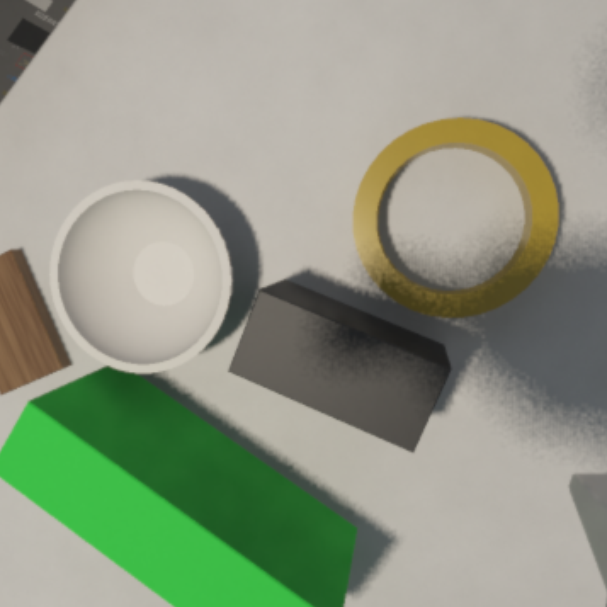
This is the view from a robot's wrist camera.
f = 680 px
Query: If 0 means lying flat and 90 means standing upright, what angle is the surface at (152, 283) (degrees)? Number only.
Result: 0
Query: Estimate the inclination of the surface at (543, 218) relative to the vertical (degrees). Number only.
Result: 90
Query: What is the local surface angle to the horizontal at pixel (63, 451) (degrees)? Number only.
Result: 0
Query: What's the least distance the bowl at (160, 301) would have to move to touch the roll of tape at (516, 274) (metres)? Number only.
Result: 0.065
